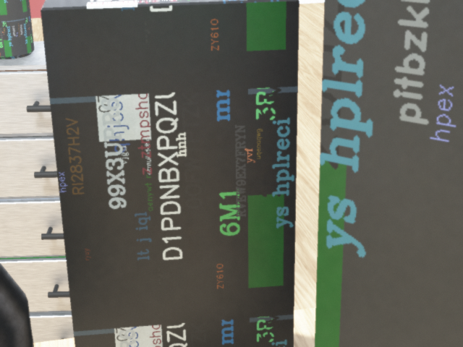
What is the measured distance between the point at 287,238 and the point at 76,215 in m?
0.088

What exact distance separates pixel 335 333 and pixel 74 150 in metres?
0.125

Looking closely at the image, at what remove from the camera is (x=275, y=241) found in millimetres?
350

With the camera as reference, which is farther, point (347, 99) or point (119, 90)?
point (119, 90)

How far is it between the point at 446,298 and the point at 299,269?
1657mm

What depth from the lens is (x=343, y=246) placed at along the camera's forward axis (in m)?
0.261

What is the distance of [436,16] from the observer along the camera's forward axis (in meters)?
0.220

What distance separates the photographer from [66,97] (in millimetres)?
315

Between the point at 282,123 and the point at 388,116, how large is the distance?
3.79 inches

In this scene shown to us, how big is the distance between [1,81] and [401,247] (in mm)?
1184

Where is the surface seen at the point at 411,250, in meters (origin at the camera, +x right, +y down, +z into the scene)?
(0.054, 0.023, 0.247)

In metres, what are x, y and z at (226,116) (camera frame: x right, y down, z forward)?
(-0.002, -0.022, 0.326)

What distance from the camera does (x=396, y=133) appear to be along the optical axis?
0.779 feet

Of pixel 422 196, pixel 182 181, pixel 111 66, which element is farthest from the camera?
pixel 182 181

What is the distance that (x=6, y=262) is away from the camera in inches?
57.75

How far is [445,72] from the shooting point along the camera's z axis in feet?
0.733

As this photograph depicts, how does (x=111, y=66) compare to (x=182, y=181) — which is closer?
(x=111, y=66)

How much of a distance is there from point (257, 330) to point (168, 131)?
0.332 feet

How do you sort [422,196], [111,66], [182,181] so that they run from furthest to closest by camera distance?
[182,181] → [111,66] → [422,196]

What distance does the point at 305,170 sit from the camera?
243.8 cm

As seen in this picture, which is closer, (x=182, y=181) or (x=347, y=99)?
(x=347, y=99)

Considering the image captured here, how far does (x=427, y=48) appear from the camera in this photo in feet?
0.735

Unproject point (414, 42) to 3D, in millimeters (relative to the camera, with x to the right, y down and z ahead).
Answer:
(50, -36, 225)
